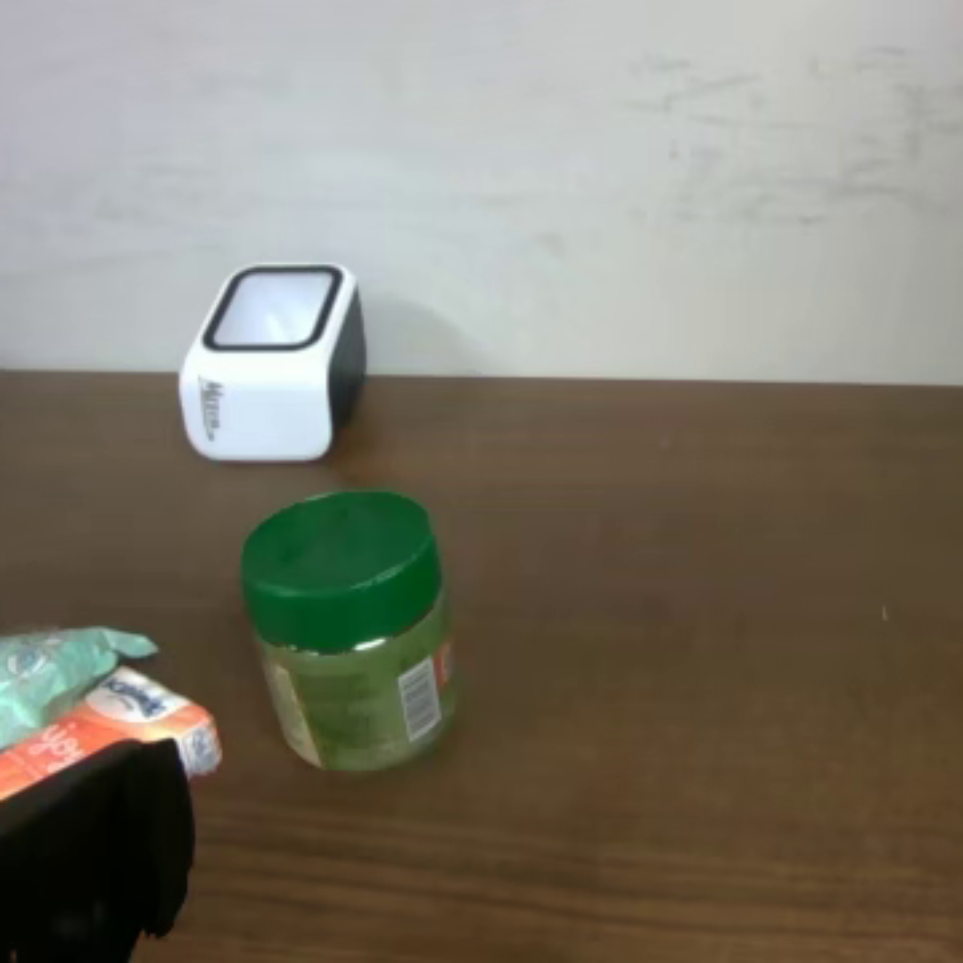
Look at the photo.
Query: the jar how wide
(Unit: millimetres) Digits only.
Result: 62
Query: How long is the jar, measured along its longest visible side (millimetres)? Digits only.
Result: 99
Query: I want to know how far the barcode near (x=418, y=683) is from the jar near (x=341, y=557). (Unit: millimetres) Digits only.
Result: 53
